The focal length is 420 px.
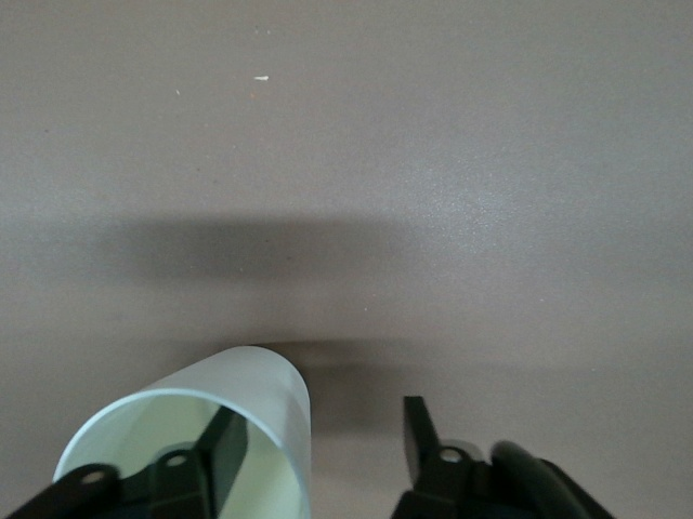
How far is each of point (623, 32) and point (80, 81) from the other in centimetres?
24.5

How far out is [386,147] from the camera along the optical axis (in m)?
0.189

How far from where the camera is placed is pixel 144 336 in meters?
0.199

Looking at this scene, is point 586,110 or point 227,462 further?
point 586,110

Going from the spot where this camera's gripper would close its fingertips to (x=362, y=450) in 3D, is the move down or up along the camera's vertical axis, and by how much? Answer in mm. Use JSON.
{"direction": "down", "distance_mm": 31}

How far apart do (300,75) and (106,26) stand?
0.092m

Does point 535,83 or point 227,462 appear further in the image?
point 535,83

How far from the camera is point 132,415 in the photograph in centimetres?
14.7

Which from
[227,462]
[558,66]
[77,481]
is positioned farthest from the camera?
[558,66]

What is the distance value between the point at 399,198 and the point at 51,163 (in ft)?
0.536

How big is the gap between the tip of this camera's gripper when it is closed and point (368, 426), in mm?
45

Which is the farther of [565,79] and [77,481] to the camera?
[565,79]

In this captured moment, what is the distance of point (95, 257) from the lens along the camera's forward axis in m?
0.197

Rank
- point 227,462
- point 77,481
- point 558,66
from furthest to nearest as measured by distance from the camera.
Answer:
point 558,66, point 227,462, point 77,481

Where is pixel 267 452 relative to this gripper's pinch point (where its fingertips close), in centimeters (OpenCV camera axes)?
(-2.6, 2.8, 2.8)

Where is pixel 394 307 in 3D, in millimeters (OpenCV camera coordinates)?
(21, 22, 194)

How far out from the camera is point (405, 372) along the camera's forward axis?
0.197 metres

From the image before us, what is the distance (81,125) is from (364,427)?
19.4 centimetres

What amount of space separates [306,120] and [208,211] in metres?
0.062

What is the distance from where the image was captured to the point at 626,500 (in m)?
0.198

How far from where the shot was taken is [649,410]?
0.637ft

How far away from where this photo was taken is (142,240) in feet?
0.643

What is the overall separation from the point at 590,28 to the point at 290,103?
0.448 feet

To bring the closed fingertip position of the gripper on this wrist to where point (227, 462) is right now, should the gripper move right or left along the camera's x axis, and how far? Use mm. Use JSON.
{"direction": "left", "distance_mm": 29}

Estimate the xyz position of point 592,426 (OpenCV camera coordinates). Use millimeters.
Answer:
(115, 78, 196)

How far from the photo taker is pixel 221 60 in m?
0.189

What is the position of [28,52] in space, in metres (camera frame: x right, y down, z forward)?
(-0.147, -0.096, 0.191)
